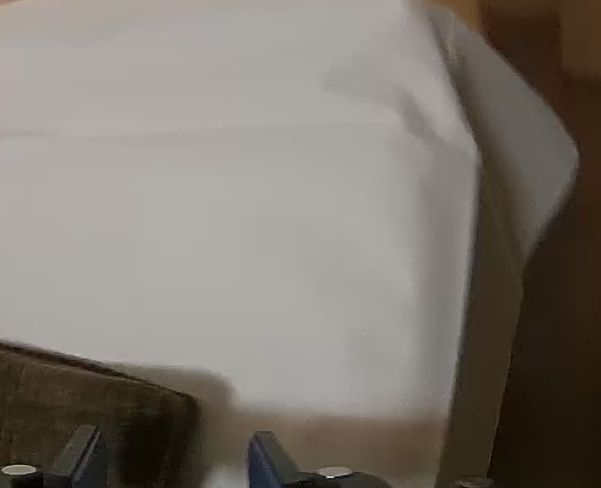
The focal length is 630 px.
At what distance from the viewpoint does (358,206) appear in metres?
0.208

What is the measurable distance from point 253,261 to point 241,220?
1.7 cm

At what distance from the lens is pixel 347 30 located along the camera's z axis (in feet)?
0.765

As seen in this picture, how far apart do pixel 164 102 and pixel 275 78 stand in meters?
0.050

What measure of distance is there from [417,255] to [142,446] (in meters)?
0.104

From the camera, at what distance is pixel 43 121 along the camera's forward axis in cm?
28.2

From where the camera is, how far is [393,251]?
19.9 cm

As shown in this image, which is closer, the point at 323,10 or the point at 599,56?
the point at 323,10

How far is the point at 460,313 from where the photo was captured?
189 mm

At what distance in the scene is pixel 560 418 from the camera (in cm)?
57.3

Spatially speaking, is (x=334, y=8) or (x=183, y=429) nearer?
(x=183, y=429)

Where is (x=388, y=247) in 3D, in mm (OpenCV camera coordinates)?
(28, 1, 200)

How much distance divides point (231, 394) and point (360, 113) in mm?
106

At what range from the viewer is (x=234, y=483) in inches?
7.26

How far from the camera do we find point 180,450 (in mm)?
191

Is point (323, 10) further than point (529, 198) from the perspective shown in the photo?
No

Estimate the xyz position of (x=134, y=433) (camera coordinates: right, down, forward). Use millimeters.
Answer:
(-51, 59, 184)

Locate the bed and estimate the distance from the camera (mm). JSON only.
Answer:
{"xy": [182, 200], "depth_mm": 233}
